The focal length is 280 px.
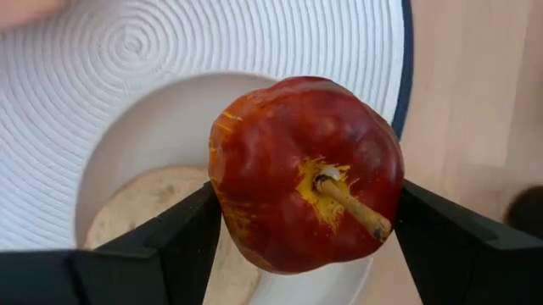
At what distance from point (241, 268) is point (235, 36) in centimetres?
15.0

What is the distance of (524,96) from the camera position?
0.197 m

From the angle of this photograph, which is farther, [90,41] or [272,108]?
[90,41]

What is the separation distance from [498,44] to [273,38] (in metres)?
0.161

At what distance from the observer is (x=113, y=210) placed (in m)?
0.157

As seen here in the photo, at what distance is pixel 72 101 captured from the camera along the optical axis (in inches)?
7.21

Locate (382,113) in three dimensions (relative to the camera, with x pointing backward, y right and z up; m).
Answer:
(-0.193, 0.079, 0.028)

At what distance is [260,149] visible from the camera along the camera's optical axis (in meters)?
0.080

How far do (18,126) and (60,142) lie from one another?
0.097 ft

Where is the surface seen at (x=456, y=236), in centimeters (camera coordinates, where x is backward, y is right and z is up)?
(-6.8, 4.6, -2.1)

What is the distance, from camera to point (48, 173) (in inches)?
7.19

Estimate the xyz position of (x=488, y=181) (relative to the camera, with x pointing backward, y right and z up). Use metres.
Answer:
(-0.197, 0.157, -0.020)

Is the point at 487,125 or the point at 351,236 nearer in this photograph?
the point at 351,236

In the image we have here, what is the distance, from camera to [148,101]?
0.604 feet

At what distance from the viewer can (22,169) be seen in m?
0.182

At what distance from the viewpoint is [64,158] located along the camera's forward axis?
18.3 centimetres

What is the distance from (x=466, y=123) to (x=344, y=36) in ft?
0.352

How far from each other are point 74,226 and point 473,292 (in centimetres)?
21.4

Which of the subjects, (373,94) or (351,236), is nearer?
(351,236)

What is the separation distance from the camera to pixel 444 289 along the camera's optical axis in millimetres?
73

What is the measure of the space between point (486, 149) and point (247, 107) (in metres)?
0.195
